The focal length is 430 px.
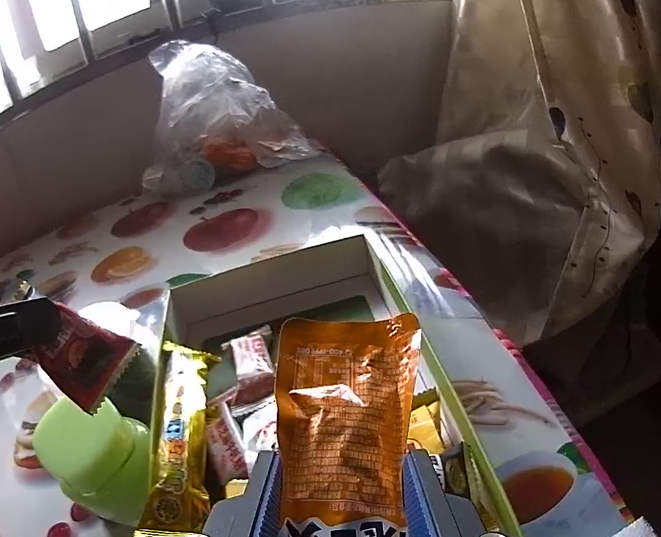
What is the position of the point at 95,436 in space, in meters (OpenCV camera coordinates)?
(-0.107, 0.071, 0.162)

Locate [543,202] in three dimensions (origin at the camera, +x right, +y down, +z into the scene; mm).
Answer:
(287, -100, 533)

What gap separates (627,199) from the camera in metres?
0.457

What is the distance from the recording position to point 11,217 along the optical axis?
1.872 feet

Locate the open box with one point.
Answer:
(414, 309)

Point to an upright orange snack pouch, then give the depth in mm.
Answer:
[344,407], 131 mm

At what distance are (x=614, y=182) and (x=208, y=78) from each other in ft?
1.667

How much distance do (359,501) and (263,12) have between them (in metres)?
0.661

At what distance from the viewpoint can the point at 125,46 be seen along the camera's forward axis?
55.4cm

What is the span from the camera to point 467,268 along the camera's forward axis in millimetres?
600

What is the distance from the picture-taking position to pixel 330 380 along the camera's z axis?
14.2 cm

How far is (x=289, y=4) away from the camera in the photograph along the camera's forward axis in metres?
0.572

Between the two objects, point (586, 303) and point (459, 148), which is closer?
point (586, 303)

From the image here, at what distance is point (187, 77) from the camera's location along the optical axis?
0.458 metres

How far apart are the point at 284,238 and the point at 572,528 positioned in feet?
1.057

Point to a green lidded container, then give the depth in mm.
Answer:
[90,445], 158 mm

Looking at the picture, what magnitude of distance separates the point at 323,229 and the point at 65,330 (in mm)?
266

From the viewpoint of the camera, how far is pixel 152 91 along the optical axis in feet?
1.880

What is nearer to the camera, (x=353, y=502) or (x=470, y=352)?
(x=353, y=502)

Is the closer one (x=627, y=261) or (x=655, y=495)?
(x=627, y=261)
